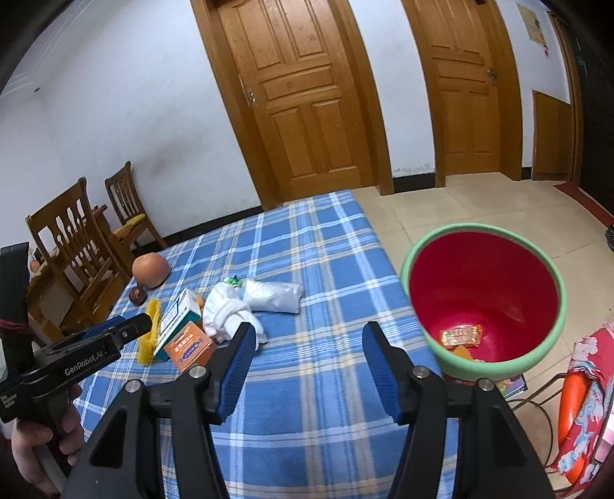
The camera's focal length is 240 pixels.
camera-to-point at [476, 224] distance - 301 mm
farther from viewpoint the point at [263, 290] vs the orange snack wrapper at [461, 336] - The orange snack wrapper at [461, 336]
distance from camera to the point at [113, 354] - 114 mm
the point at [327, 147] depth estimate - 1628 mm
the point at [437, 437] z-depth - 45 mm
